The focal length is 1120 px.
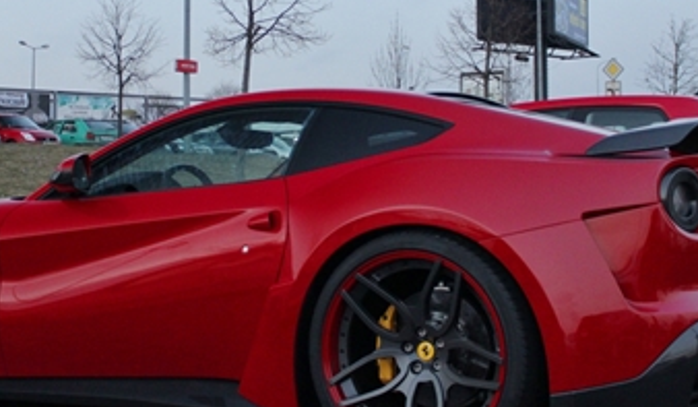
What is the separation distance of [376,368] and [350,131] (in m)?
0.87

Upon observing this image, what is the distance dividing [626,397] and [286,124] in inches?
62.5

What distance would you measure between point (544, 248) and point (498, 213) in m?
0.19

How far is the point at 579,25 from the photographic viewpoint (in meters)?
49.4

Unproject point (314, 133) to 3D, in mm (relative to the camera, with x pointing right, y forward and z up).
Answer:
(-128, 4176, 263)

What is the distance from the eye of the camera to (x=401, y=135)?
13.2ft

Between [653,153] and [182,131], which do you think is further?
[182,131]

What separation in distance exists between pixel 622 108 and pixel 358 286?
536cm

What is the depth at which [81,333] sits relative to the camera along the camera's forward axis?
4.34 m

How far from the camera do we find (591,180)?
365 centimetres

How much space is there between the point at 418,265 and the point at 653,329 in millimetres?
771

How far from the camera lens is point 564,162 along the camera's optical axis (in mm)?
3721

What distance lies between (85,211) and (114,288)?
401 millimetres

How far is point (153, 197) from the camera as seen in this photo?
4.35 meters

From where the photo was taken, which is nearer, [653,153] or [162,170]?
[653,153]

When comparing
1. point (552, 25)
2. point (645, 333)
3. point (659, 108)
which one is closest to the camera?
point (645, 333)

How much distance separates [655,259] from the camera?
3.58 meters

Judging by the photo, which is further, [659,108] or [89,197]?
[659,108]

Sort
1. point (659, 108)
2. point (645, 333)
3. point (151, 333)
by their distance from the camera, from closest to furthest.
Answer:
point (645, 333) < point (151, 333) < point (659, 108)

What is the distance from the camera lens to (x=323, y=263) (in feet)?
12.8

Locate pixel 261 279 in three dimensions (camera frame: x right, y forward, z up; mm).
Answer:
(-313, 3973, -271)

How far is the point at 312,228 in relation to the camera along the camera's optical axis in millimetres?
3940

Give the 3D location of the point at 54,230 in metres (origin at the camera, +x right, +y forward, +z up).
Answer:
(-1.20, 4.50, -0.11)
